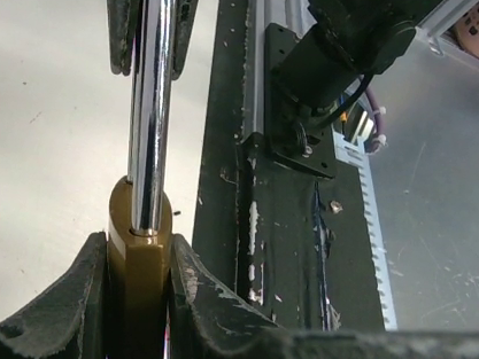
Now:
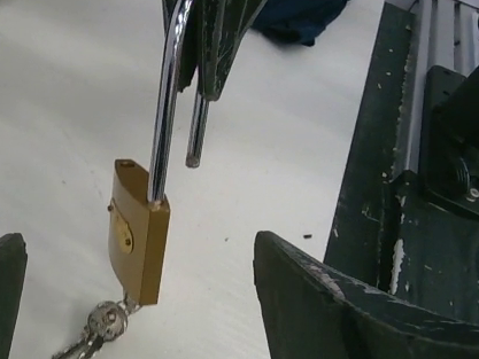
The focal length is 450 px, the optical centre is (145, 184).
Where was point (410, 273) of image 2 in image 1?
[264, 232]
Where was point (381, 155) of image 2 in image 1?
[232, 116]
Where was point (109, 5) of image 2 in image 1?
out of view
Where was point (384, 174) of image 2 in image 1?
[236, 136]
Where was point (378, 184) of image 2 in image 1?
[232, 146]
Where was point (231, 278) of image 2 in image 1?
hidden
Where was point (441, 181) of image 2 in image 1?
[283, 141]
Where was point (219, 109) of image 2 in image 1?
[80, 86]
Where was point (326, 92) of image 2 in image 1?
hidden
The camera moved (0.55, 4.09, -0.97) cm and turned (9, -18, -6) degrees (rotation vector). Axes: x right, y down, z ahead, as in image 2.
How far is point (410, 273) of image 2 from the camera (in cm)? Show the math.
In image 1: (264, 232)
Lens distortion: small
Corrected for the turn = (264, 232) rotated by (-9, 18, 6) degrees = (432, 342)
Shift in y = 342 - 273 = 69 px
Pixels from centre = 342 - 184 = 158 px
Depth = (focal length · move down - pixels from centre · move ahead) / shift = (450 · 4.09 - 158 · (-0.97)) / 69 = (1840.5 - (-153.26)) / 69 = 1993.76 / 69 = 28.9 cm
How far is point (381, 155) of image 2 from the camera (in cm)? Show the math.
In image 1: (232, 116)
Lens distortion: small
Corrected for the turn = (232, 116) rotated by (-9, 18, 6) degrees = (396, 202)
Shift in y = 202 - 155 = 47 px
Pixels from centre = 202 - 184 = 18 px
Depth = (focal length · move down - pixels from centre · move ahead) / shift = (450 · 4.09 - 18 · (-0.97)) / 47 = (1840.5 - (-17.46)) / 47 = 1857.96 / 47 = 39.5 cm
